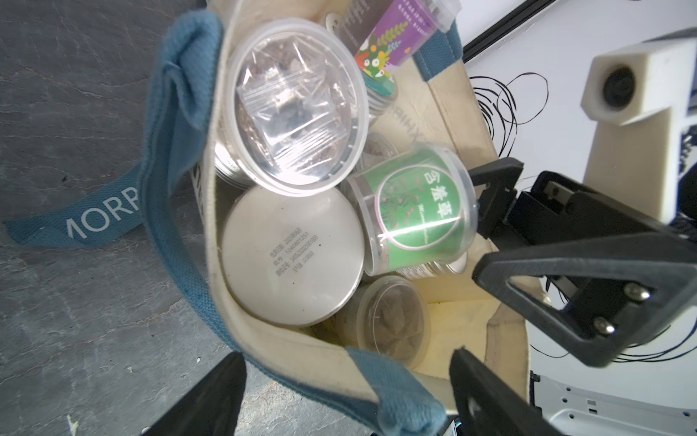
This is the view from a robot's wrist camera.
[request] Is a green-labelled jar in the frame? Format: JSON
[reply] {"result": true}
